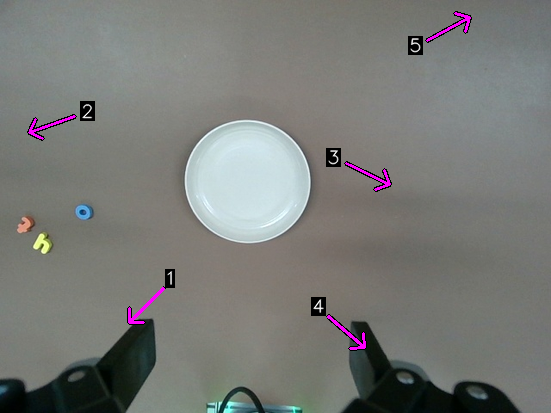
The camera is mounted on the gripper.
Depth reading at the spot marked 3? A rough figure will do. ~22 inches
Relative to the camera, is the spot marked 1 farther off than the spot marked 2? Yes
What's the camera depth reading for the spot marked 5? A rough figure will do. ~19 inches
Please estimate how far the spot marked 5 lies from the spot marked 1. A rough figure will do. ~30 inches
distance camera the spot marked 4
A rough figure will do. ~5 inches
